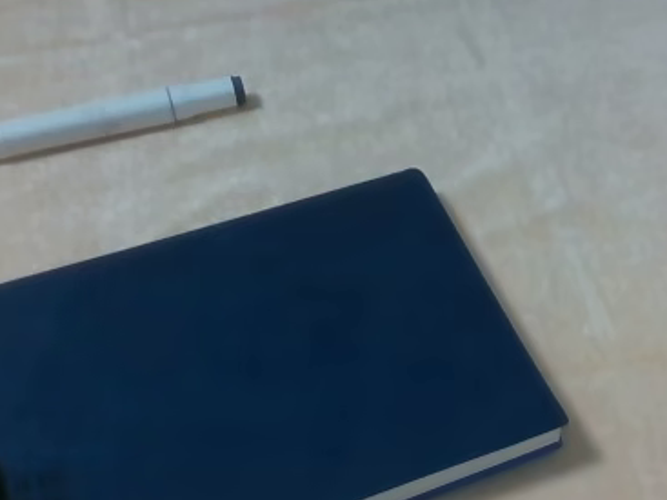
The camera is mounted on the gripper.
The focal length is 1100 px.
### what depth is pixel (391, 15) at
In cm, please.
~59.3 centimeters

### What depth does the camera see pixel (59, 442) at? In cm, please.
~41.0 centimeters

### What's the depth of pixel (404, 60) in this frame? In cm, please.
~56.9 centimeters

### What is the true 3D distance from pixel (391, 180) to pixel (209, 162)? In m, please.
~0.092 meters

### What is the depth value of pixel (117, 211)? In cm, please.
~50.9 centimeters

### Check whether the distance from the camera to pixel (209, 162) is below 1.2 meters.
yes

